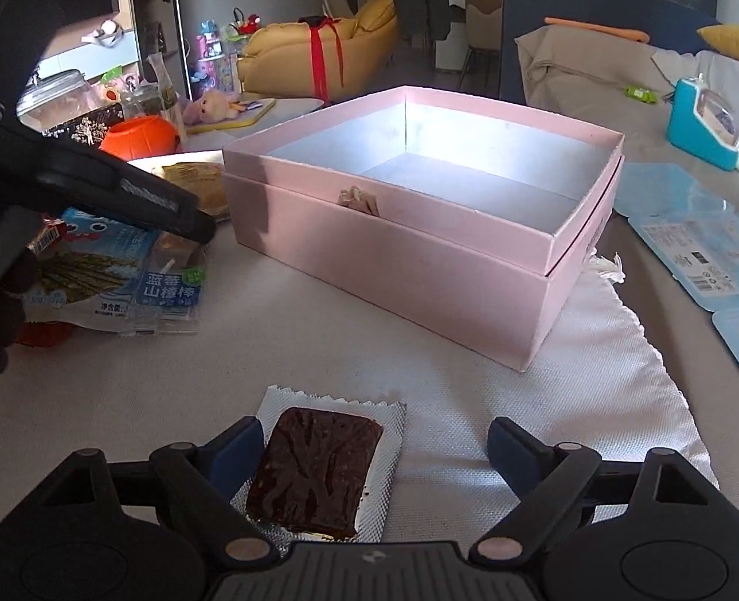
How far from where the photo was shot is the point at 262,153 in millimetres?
245

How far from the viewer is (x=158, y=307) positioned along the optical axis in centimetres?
21.3

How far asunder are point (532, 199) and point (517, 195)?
0.038 ft

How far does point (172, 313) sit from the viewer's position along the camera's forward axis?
0.214 metres

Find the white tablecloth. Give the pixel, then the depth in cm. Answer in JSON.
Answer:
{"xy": [569, 395], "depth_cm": 16.3}

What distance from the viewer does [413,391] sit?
0.559ft

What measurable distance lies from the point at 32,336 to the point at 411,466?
214 millimetres

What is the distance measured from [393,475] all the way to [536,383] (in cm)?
7.4

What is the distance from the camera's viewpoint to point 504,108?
0.934 feet

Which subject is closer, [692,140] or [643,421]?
[643,421]

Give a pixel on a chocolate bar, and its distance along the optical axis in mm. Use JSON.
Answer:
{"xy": [314, 472], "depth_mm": 142}

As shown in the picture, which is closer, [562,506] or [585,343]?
[562,506]

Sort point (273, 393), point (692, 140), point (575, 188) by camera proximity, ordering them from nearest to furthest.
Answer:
point (273, 393) → point (575, 188) → point (692, 140)

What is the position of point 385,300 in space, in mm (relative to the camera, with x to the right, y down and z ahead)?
(8, 0, 205)

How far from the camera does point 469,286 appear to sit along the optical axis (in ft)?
0.542

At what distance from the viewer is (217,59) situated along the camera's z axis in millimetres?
2713

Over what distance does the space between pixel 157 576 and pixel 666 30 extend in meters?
1.991

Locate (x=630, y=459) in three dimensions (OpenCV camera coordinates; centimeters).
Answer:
(10.1, 6.0, 13.4)

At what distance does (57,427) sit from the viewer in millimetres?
154
